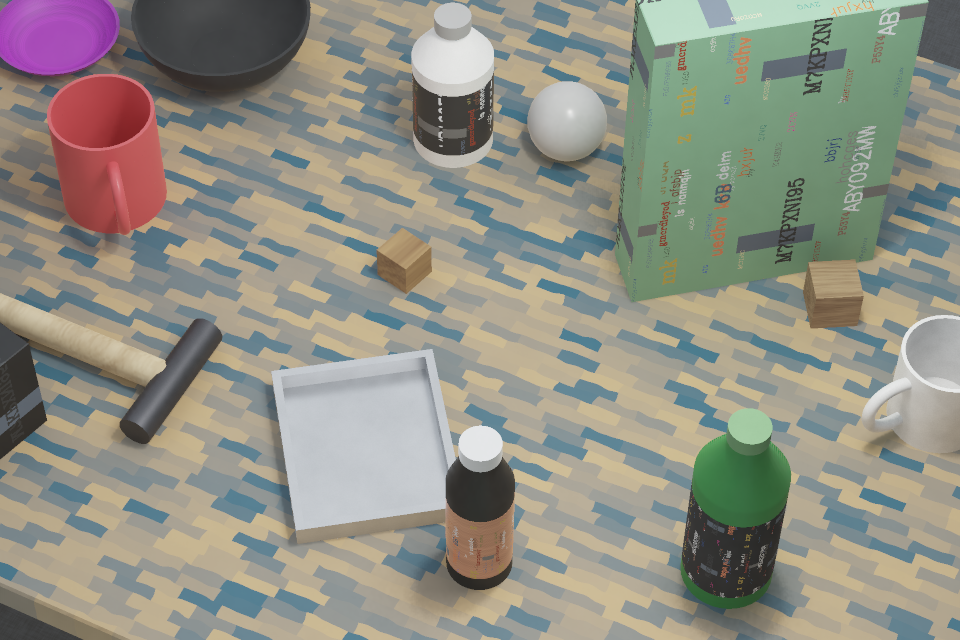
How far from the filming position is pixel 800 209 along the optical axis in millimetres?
1786

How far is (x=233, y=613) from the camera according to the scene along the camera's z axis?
1646 mm

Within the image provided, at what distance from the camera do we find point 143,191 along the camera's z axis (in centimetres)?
185.1

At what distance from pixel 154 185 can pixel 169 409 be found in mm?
216

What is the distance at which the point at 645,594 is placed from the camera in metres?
1.66

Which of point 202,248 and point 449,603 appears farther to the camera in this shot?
point 202,248

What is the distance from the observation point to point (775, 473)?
1.55 m

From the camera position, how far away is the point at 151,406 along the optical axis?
5.677 ft

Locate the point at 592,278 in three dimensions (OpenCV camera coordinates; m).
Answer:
(0.091, -0.034, 1.846)

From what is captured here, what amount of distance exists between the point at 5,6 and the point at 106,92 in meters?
0.21

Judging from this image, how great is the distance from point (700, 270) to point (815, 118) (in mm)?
174

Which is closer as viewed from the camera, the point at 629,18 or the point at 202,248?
the point at 202,248

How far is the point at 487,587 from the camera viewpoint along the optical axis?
1659mm

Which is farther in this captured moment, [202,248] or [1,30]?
[1,30]

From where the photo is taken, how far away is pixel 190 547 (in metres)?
1.68

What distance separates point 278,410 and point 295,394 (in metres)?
0.03

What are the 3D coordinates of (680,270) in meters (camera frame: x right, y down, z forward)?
(0.159, -0.039, 1.812)
